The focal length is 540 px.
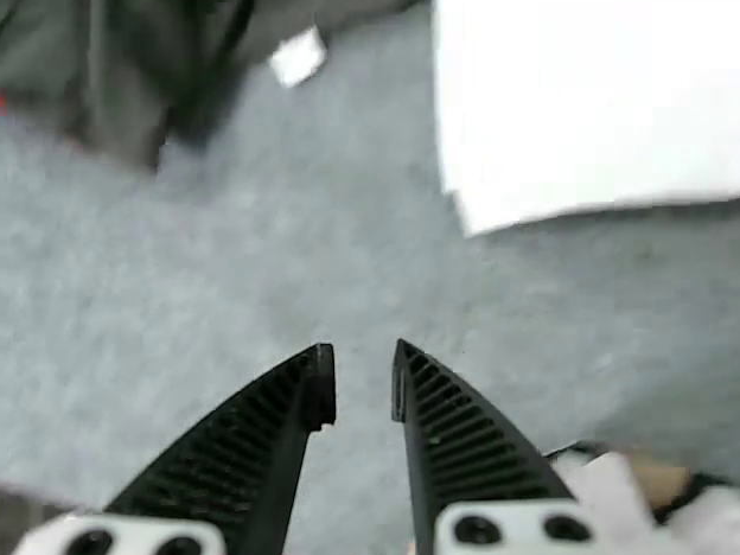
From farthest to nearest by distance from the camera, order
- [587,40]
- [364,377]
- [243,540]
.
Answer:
[364,377]
[587,40]
[243,540]

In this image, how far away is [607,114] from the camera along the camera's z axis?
0.602 ft

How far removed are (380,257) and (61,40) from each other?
141mm

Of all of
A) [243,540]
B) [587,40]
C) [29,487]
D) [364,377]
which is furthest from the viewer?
[29,487]

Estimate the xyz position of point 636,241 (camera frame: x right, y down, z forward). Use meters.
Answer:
(0.093, -0.013, 0.192)

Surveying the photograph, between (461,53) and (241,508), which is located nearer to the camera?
(241,508)

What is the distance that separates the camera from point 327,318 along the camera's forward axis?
0.735ft

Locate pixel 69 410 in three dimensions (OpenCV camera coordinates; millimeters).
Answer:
(-148, 66, 263)

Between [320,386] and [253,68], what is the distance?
13.9 centimetres

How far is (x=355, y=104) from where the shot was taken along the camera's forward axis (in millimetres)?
202

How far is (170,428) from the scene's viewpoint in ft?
0.833

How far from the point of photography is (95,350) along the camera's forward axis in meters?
0.252

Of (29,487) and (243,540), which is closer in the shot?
(243,540)

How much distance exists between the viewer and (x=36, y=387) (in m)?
0.265

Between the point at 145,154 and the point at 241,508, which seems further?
the point at 145,154

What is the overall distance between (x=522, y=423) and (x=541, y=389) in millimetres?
16

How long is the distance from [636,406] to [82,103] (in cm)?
23.6

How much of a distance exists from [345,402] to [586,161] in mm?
133

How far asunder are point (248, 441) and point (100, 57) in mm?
159

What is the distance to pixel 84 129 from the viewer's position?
0.204 metres

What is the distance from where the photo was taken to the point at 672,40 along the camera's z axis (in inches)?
6.90

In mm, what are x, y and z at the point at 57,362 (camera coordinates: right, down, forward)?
(-151, 41, 258)

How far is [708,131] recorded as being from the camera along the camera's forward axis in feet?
0.587
